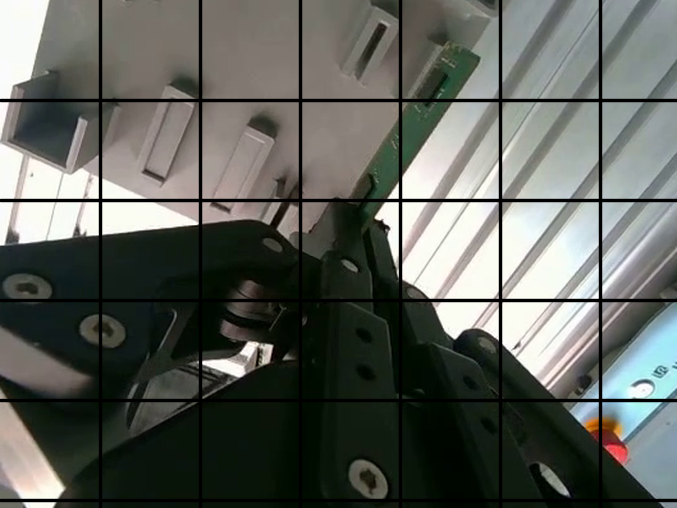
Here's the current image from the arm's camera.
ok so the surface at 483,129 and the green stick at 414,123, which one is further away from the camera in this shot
the surface at 483,129
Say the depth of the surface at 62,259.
8.1 cm
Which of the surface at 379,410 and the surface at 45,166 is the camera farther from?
the surface at 45,166
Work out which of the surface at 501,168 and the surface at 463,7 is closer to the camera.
the surface at 463,7
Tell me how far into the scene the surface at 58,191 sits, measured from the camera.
31.3 cm
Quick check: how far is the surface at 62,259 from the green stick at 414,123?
11.4 cm
